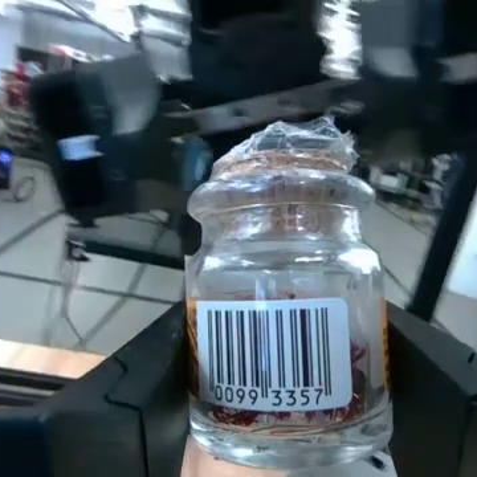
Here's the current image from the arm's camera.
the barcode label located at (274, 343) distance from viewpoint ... 7.3 centimetres
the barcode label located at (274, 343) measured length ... 2.7 centimetres
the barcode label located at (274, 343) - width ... 1.8 centimetres
